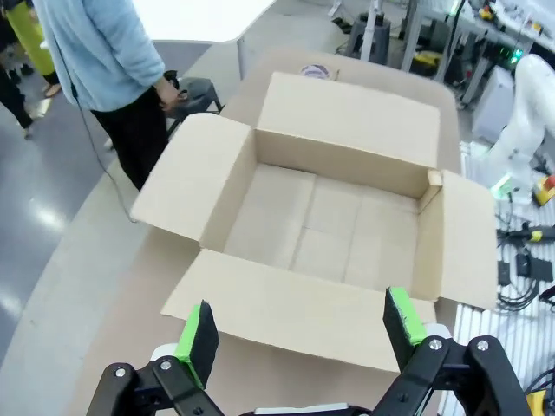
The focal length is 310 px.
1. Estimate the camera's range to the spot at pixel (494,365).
approx. 7.2 centimetres
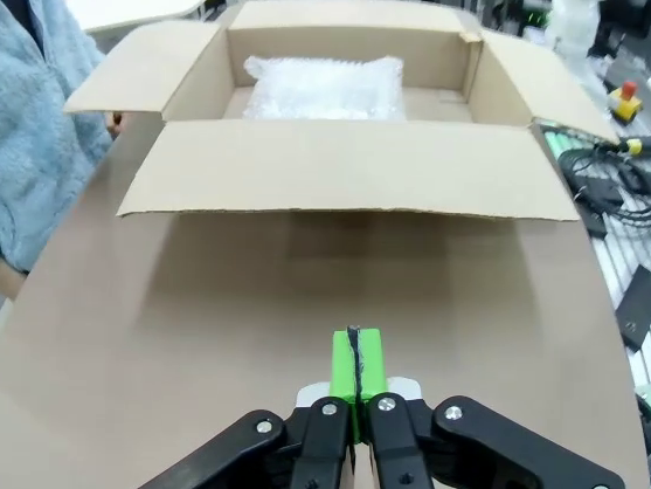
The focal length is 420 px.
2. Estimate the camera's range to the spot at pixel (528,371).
approx. 30.9 centimetres
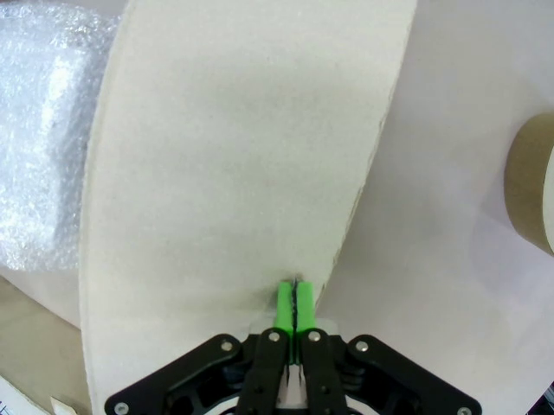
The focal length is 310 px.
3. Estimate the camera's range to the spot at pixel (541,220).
approx. 14.7 centimetres
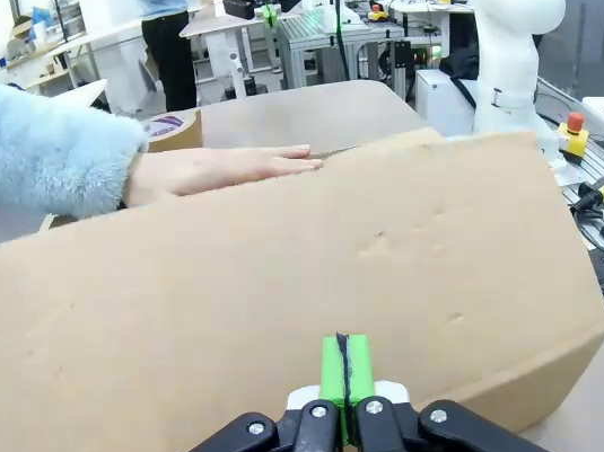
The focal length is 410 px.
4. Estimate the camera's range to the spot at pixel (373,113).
approx. 65.1 centimetres
